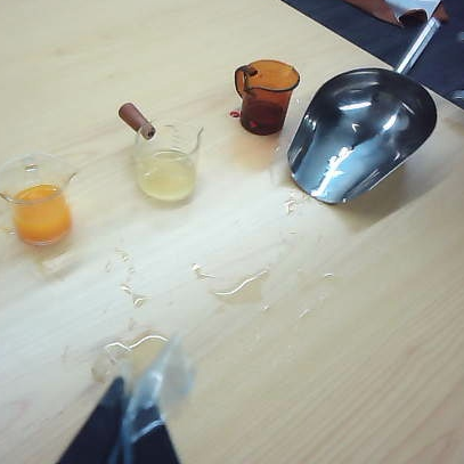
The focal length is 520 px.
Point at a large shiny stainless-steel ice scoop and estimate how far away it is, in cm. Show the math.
Pixel: (368, 116)
Opposite edges: (345, 72), (407, 155)
Size in the image = √((407 − 345)² + (155 − 72)²) = 104 px
Real size ≈ 11.3 cm
Distance from the camera = focal length × real size ÷ size in the image = 520 × 11.3 ÷ 104 = 56.5 cm
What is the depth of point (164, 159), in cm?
50.1
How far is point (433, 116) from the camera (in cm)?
52.5
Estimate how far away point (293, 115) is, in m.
0.59
